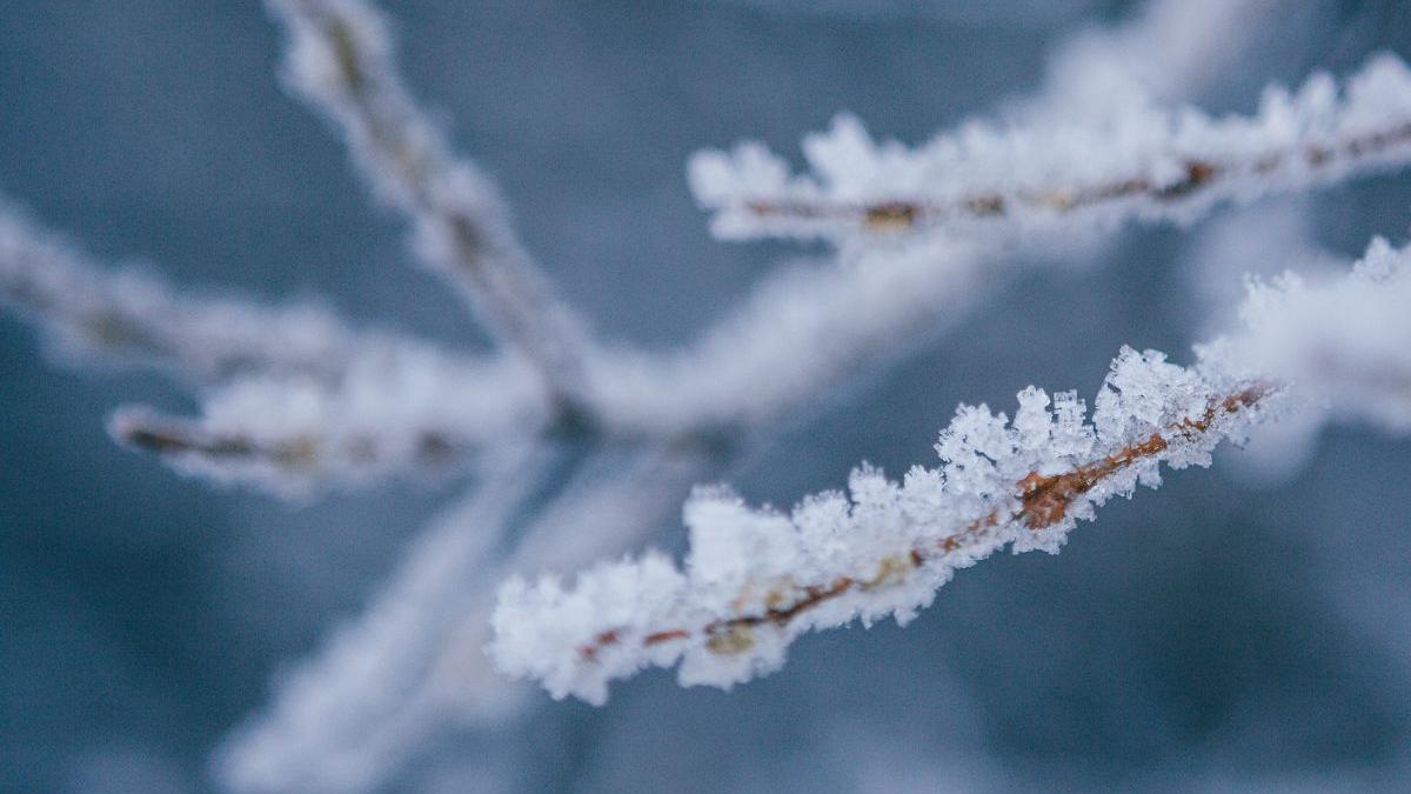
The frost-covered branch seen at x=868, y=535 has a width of 11 millimetres.
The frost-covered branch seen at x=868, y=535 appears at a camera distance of 85 millimetres.
